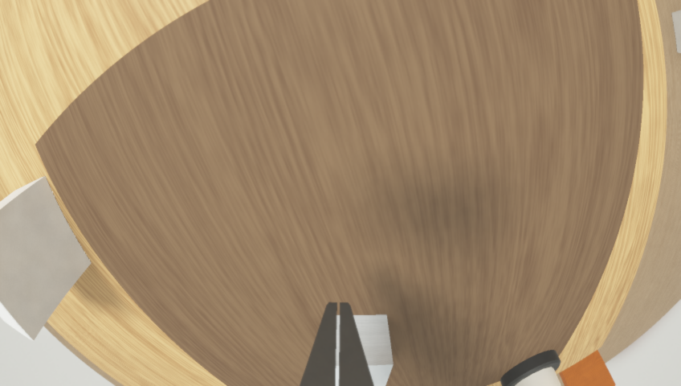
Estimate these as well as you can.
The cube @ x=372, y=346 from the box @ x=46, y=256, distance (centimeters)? 26.2 cm
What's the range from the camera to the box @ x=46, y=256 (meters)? 0.128 m
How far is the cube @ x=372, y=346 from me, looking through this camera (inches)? 6.6 in
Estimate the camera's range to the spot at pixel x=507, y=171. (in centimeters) 13.5 cm
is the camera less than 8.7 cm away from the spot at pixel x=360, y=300 No
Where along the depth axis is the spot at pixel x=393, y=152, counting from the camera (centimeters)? 13.2 cm
